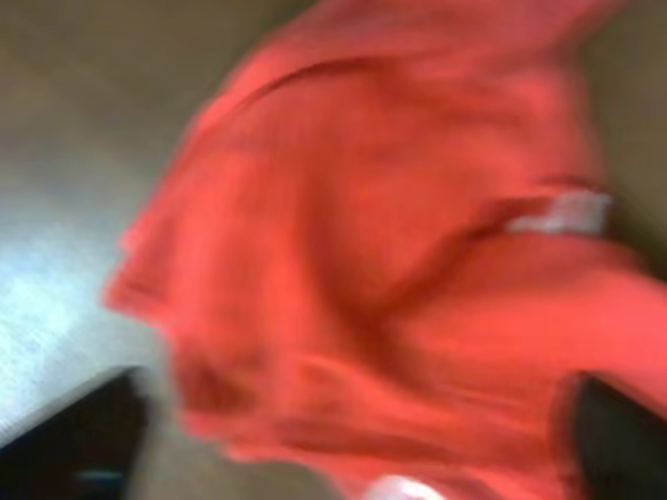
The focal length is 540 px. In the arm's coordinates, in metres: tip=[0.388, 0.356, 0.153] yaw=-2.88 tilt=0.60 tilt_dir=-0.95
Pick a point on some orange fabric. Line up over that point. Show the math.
Orange fabric: at (388, 328)
Going straight down, the gripper lands at: (428, 328)
Offset right in the picture ≈ -0.016 m
Offset up in the picture ≈ -0.001 m
Picture right, in the arm's axes = (cos(yaw), sin(yaw)) = (cos(-2.88), sin(-2.88)) = (-0.966, -0.259)
Picture up, in the arm's axes = (-sin(yaw), cos(yaw)) = (0.259, -0.966)
Move = offset right * picture right + offset up * picture up = -0.016 * (-0.966, -0.259) + (-0.001) * (0.259, -0.966) = (0.015, 0.005) m
Goal = tip + move = (0.388, 0.356) + (0.015, 0.005) = (0.403, 0.361) m
Length of the move = sqrt(0.015^2 + 0.005^2) = 0.016 m
Lined up already (within 0.02 m)? 0.016 < 0.02, so yes
